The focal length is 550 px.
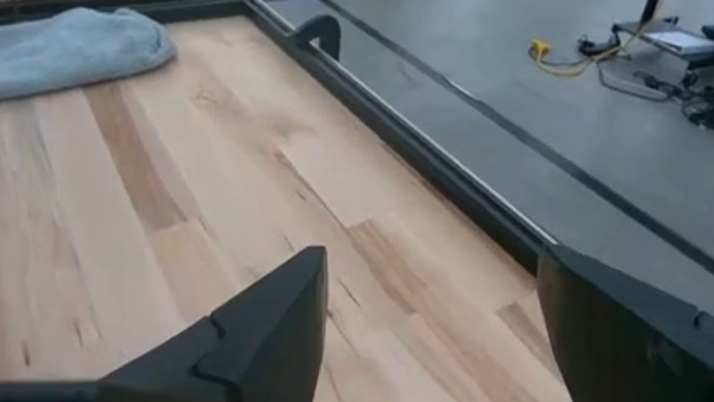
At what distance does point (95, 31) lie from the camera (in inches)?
23.02

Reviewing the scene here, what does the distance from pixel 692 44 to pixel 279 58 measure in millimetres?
3143

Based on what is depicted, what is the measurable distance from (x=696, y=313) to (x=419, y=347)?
282mm

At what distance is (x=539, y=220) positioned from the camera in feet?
6.130

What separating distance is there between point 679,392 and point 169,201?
1.337 ft

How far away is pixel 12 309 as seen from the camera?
339mm

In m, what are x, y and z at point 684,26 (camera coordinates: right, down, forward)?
(2.071, -1.102, 3.289)

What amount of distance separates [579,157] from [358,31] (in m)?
1.461

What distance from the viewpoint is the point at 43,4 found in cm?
66.7

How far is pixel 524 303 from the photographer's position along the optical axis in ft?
1.240

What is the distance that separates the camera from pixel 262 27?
706 mm

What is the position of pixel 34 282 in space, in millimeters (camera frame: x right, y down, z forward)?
(-203, 51, 356)

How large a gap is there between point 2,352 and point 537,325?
0.321 meters

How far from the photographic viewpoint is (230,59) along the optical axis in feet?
2.066

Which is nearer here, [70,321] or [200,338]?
[200,338]

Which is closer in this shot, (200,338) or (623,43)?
(200,338)

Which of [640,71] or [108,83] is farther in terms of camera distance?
[640,71]

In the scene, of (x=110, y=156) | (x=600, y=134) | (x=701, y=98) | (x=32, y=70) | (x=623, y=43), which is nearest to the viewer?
(x=110, y=156)

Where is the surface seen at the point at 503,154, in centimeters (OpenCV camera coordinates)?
(59.3, -18.8, 217.4)

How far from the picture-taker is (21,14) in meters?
0.652

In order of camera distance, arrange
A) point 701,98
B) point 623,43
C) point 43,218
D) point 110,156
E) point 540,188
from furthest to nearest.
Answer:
point 623,43 > point 701,98 > point 540,188 > point 110,156 > point 43,218

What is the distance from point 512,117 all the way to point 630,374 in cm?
247.2

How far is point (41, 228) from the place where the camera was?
0.394 metres
